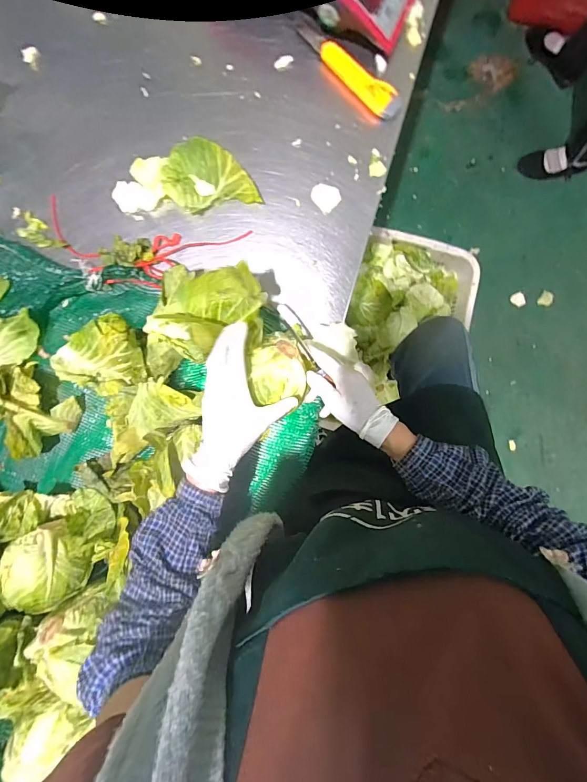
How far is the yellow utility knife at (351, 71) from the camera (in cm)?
53.9
